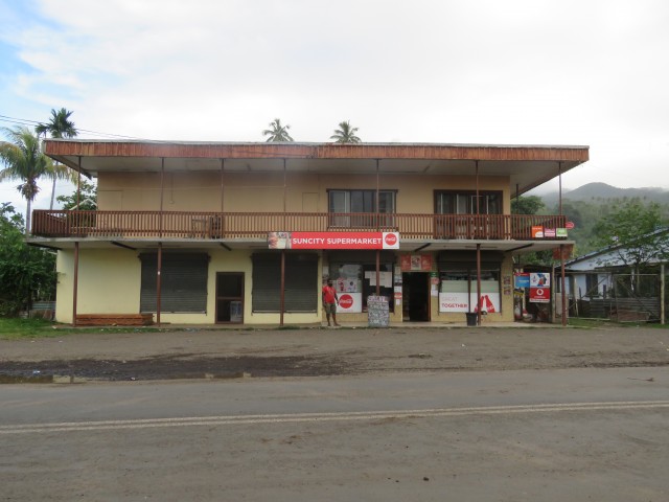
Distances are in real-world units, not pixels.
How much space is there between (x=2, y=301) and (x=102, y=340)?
8.94 m

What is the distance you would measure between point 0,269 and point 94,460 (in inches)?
750

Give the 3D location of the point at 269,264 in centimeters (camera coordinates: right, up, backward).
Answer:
(-264, -53, -2119)

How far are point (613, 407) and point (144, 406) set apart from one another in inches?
242

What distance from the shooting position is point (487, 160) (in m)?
19.3

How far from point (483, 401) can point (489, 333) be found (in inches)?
408

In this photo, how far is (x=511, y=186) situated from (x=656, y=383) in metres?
17.3

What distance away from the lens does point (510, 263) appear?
22.2 metres

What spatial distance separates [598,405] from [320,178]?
16254 mm

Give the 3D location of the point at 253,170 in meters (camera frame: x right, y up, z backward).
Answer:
(-3.33, 3.29, -21.56)

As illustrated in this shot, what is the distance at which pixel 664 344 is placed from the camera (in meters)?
14.1

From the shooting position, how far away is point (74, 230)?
19.5 m

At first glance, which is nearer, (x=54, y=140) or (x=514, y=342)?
(x=514, y=342)

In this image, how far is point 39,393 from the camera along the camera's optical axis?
7.98m

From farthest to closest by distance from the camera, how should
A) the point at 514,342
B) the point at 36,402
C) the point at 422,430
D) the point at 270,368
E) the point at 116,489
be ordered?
the point at 514,342 > the point at 270,368 > the point at 36,402 > the point at 422,430 > the point at 116,489

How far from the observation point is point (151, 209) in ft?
70.0

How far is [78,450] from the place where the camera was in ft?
16.5

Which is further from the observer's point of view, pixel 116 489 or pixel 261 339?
pixel 261 339

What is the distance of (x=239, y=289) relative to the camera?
21359 mm

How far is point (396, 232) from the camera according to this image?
19.4m

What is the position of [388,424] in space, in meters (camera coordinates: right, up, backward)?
(0.61, -1.97, -5.96)

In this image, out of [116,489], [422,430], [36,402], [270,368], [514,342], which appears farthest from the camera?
[514,342]

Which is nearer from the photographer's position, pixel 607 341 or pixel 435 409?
pixel 435 409
